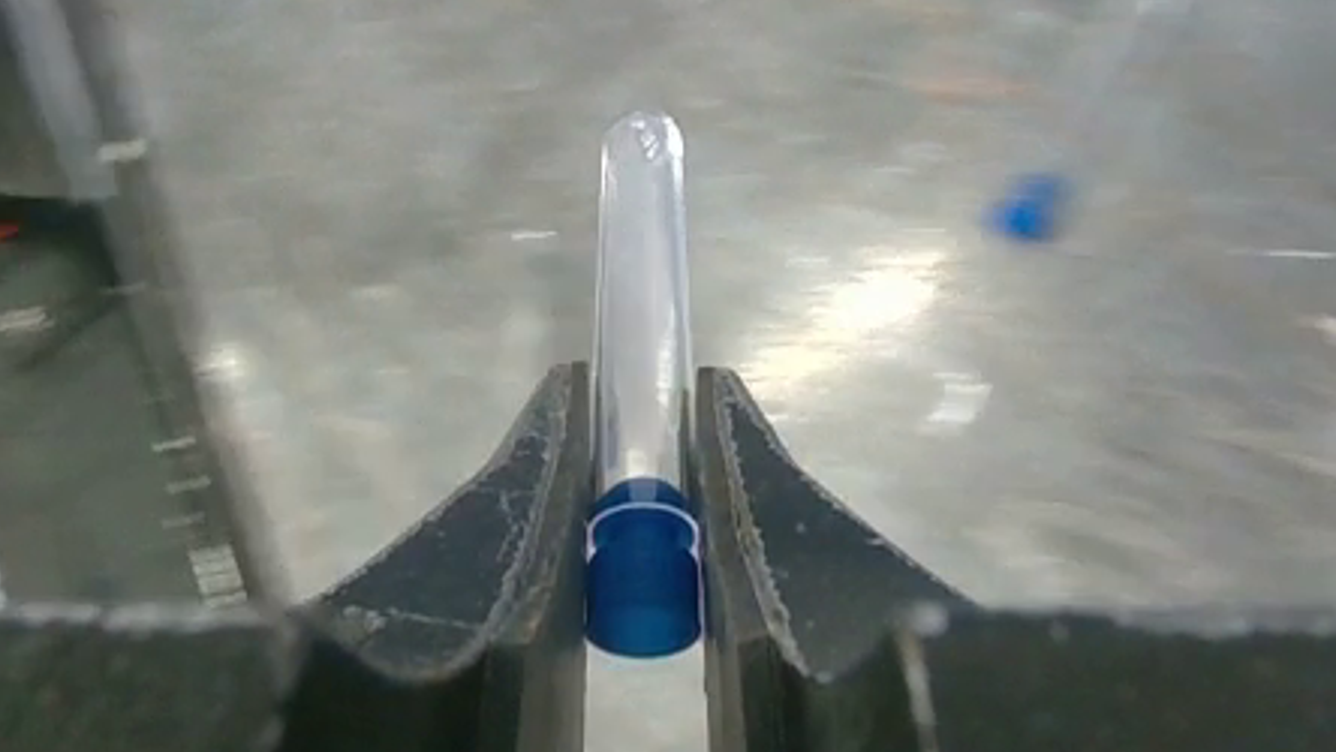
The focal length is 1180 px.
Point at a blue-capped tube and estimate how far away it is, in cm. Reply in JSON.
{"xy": [645, 539], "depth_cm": 12.3}
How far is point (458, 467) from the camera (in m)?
0.417
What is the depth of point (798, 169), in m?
0.388
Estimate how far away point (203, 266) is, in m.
0.491
